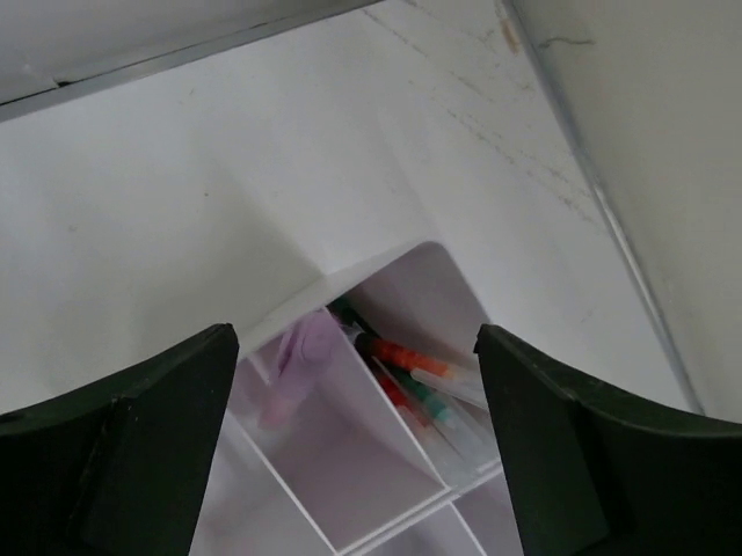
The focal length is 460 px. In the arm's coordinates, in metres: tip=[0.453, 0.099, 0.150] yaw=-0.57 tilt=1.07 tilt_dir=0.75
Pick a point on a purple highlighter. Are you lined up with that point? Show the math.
Purple highlighter: at (307, 346)
Where the gripper would land if it went straight down: (323, 335)
Error right in the picture ≈ 0.003 m
Error up in the picture ≈ -0.005 m
Picture right, in the arm's axes = (cos(yaw), sin(yaw)) = (cos(-0.57), sin(-0.57)) = (0.842, -0.540)
Picture up, in the arm's axes = (-sin(yaw), cos(yaw)) = (0.540, 0.842)
Move = error right × picture right + error up × picture up = 0.003 × (0.842, -0.540) + (-0.005) × (0.540, 0.842) = (0.000, -0.006) m
Target = tip + move = (0.453, 0.099) + (0.000, -0.006) = (0.453, 0.093) m
Length of the move = √(0.000² + (-0.006)²) = 0.006 m
Lined up (within 0.02 m)? 0.006 < 0.02, so yes
